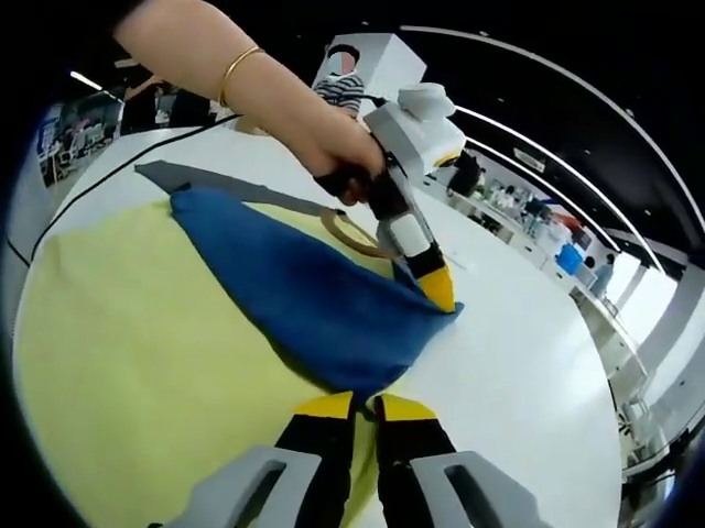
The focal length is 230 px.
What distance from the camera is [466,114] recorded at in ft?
13.757

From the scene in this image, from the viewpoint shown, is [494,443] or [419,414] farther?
[494,443]

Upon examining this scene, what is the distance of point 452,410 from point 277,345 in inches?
4.93

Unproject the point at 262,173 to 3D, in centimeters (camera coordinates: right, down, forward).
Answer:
(-20.1, -22.3, 40.3)

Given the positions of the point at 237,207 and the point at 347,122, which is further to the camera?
the point at 237,207

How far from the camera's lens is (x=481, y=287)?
32.0 centimetres

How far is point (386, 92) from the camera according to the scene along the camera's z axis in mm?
2175

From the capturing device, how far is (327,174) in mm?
177

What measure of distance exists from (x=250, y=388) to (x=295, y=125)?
180 mm

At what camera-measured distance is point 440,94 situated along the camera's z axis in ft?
0.421

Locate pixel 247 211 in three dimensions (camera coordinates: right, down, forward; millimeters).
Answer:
(-127, -79, 227)

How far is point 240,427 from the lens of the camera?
8.6 centimetres

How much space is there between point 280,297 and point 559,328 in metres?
0.488

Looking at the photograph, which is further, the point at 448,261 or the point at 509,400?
the point at 448,261

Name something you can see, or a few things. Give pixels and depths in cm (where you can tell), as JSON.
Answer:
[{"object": "blue cloth", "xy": [297, 297], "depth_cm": 16.5}, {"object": "wide yellow sheet", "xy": [120, 352]}, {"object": "grey strip", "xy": [177, 175], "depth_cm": 28.3}, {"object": "black cable", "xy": [163, 142]}]

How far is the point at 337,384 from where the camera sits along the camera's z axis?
123mm

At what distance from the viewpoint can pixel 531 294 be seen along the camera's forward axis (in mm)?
413

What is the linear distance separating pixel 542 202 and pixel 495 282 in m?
5.539
